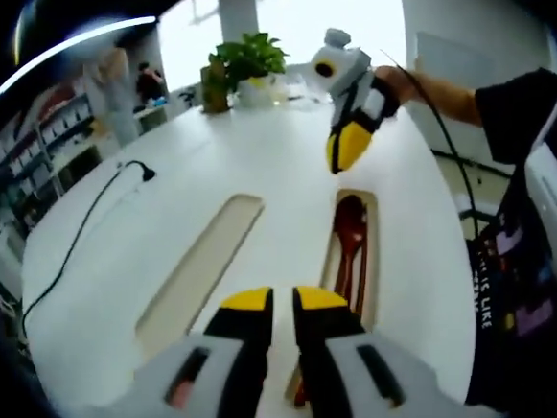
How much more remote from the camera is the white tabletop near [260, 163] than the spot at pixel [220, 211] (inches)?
3.8 in

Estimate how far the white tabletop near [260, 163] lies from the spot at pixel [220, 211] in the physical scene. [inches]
5.5 in

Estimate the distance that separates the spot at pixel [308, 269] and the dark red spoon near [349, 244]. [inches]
1.9 in

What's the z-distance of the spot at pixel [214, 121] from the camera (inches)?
28.2 in

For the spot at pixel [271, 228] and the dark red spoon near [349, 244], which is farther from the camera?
the spot at pixel [271, 228]

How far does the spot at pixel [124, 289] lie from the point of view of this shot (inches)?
7.2 in

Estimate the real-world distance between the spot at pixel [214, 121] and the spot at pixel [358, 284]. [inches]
30.1 in

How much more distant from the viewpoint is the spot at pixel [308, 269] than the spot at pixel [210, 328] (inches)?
5.0 in

